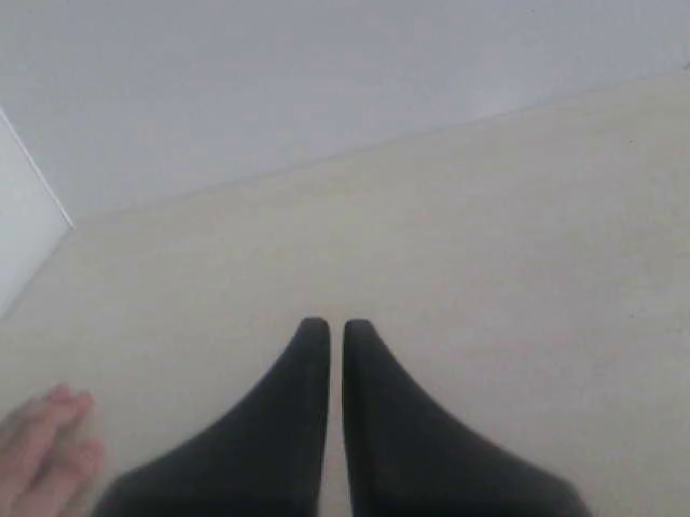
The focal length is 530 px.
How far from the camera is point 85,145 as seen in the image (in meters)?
0.637

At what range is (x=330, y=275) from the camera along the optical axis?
18.81 inches

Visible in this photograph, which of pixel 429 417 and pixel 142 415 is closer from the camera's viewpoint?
pixel 429 417

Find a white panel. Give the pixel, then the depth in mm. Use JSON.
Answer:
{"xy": [22, 238], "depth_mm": 627}

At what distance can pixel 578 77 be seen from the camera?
1.962 feet

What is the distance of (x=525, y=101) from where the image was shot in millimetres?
614

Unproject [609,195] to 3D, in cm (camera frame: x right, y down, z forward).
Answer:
(22.8, -3.3, 45.7)

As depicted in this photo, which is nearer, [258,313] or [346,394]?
[346,394]

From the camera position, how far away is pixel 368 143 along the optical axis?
640 mm

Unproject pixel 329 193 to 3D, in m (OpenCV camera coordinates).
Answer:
(-0.016, -0.048, 0.613)

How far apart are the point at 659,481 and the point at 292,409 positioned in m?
0.258

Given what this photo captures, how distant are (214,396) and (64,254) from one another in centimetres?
40.2

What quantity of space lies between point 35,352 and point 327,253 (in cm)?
29.5

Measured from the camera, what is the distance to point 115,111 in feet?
2.009

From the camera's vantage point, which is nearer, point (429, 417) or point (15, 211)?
point (429, 417)

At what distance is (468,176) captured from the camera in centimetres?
55.3

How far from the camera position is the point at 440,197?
53.5 cm

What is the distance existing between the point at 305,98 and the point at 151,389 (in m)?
0.350
